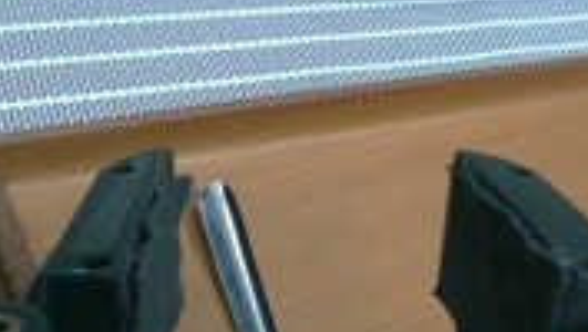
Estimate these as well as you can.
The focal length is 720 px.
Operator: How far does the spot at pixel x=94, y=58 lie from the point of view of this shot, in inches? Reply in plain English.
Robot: Depth: 7.7 inches.
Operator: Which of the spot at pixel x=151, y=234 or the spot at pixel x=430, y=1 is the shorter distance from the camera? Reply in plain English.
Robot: The spot at pixel x=151, y=234 is the nearer one.
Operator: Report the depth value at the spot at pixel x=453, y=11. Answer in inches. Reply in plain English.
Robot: It's about 10.2 inches away.
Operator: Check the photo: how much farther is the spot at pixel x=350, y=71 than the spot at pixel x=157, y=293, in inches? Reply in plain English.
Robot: By about 5.2 inches.
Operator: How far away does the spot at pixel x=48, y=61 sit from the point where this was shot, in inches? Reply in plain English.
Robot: It's about 7.4 inches away.
